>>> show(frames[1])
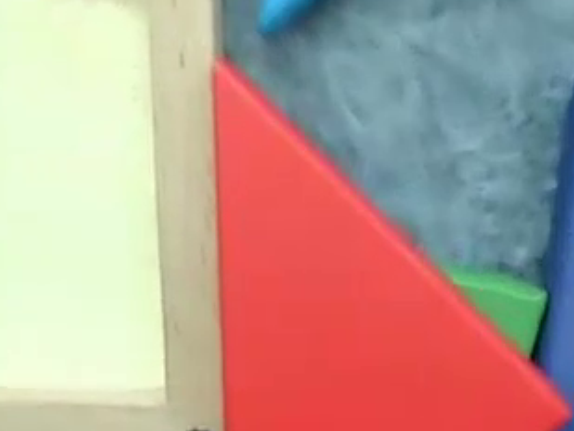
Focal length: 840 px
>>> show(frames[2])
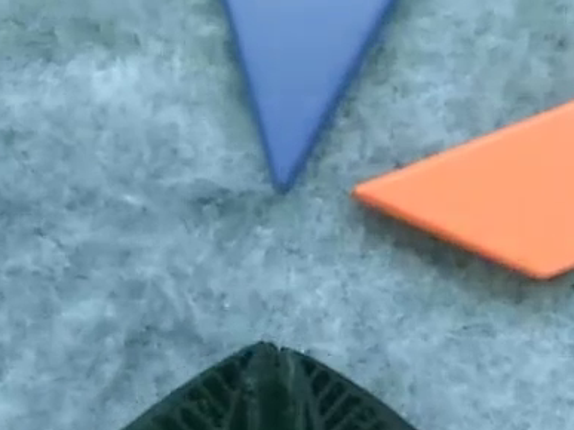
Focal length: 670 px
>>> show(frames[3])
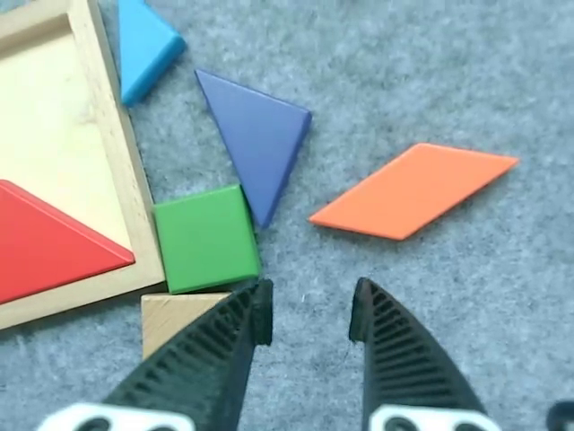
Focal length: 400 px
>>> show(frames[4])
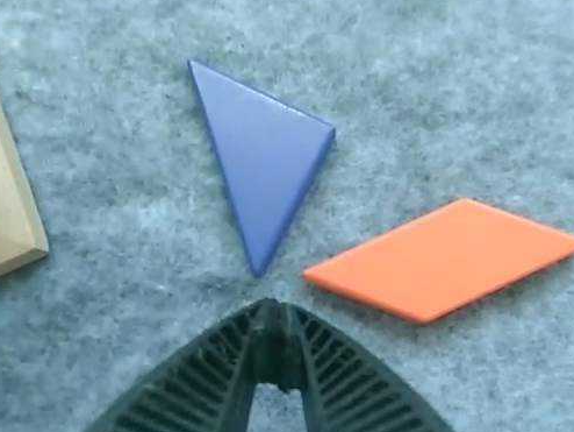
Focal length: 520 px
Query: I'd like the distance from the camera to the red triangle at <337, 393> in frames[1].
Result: 12.2 cm
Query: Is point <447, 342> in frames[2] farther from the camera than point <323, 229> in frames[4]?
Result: No
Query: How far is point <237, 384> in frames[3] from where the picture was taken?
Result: 9.8 cm
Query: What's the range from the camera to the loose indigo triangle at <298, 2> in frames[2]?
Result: 12.1 cm
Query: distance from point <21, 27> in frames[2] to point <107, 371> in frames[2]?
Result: 6.8 cm
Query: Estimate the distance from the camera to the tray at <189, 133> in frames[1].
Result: 12.9 cm
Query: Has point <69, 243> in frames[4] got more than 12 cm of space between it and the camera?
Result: Yes
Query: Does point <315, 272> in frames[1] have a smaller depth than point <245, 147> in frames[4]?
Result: Yes
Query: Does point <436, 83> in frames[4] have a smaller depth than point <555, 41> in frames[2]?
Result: No
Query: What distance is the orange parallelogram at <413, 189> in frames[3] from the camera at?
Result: 14.9 cm
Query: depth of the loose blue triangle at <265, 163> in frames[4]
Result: 14.3 cm
